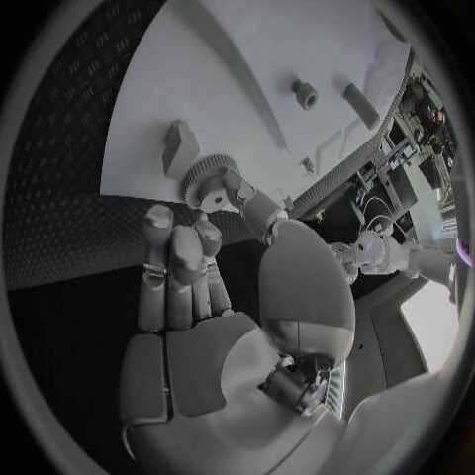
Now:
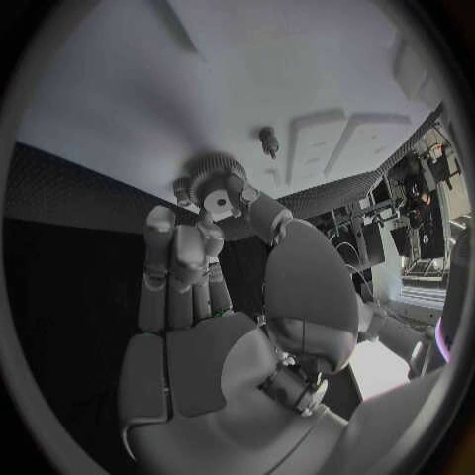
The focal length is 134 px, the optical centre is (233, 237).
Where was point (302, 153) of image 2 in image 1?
[322, 160]
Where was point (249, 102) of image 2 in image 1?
[298, 155]
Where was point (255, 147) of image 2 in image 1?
[299, 169]
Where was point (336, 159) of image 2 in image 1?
[343, 149]
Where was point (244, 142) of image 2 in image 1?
[294, 169]
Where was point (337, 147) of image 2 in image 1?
[342, 145]
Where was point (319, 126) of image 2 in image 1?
[329, 146]
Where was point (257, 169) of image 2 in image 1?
[299, 177]
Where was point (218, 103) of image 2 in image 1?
[285, 161]
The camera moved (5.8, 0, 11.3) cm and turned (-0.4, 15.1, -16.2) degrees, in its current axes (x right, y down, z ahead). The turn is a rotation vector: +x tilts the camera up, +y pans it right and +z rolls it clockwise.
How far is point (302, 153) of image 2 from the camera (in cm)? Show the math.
Same point in image 1: (322, 160)
Lens distortion: too large to triangulate
Depth by eye ≈ 12.3 cm
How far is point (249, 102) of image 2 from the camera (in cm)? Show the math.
Same point in image 1: (298, 155)
Lens distortion: too large to triangulate
Depth by eye ≈ 7.1 cm
